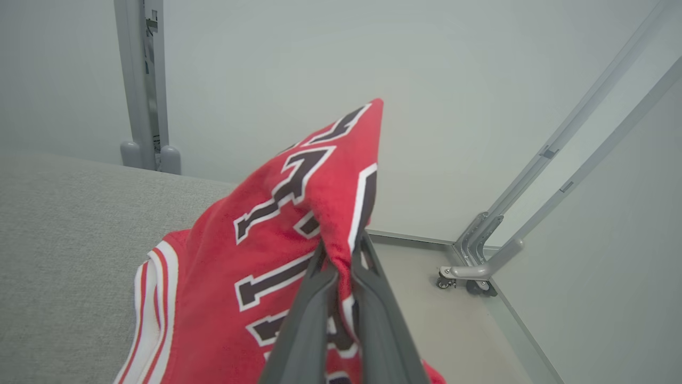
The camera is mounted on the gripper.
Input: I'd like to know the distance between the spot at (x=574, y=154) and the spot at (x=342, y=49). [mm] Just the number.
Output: 689
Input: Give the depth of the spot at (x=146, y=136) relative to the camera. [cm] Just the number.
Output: 56.0
